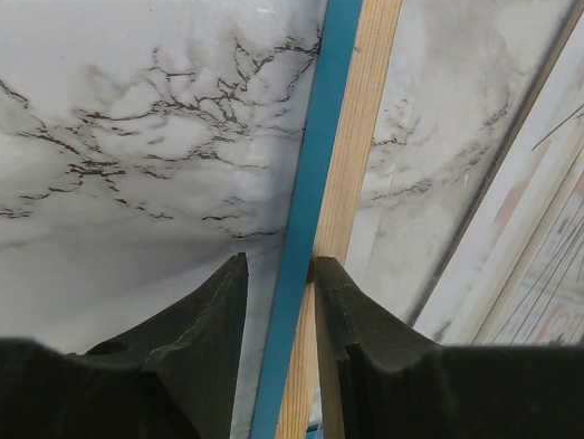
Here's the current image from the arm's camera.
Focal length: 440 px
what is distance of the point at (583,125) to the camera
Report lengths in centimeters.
21.8 cm
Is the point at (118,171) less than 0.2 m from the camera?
Yep
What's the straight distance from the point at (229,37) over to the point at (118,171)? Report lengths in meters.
0.052 m
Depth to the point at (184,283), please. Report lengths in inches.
6.2 in
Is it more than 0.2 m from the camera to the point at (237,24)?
Nope
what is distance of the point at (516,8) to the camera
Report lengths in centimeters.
17.6 cm
